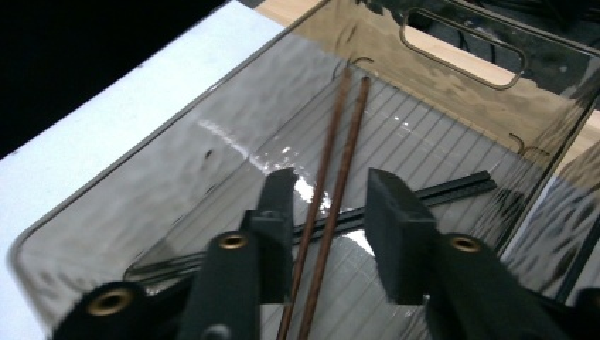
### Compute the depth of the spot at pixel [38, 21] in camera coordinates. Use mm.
275 mm

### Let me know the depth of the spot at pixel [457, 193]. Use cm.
20.1 cm

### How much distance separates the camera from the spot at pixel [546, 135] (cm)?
19.2 cm

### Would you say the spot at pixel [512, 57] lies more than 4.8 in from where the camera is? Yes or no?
yes

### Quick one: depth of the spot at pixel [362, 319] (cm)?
17.3 cm

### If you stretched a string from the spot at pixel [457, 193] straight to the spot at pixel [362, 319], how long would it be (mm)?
101 mm

